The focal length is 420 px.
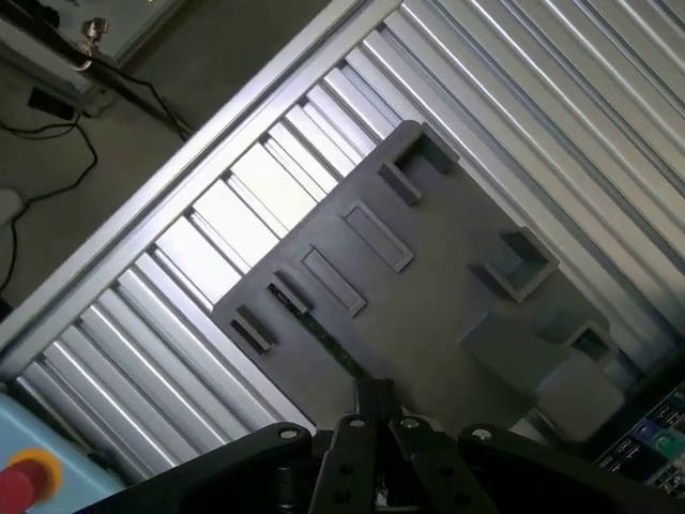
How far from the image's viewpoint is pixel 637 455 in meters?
0.274

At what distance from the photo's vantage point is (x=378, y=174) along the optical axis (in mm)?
306

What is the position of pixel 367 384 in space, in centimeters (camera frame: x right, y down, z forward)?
(0.9, 4.1, 14.0)

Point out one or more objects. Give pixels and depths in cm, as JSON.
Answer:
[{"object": "ram", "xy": [319, 333], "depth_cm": 30.0}]

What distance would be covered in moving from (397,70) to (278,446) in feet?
0.960

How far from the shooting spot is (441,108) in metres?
0.313

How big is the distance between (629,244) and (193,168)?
0.335m

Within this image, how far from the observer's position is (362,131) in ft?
1.031

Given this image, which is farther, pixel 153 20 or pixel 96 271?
pixel 153 20

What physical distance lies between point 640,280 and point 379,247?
0.652 ft

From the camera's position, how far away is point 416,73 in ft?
1.031

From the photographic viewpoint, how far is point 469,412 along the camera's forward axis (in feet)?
1.012

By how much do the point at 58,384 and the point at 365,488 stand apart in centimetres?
32.9

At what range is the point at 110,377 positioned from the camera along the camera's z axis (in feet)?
1.045

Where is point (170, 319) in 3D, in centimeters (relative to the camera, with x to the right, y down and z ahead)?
(-12.9, 4.4, 31.8)

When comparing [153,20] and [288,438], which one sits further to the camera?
[153,20]

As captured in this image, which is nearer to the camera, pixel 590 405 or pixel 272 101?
pixel 590 405

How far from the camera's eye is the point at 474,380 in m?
0.307
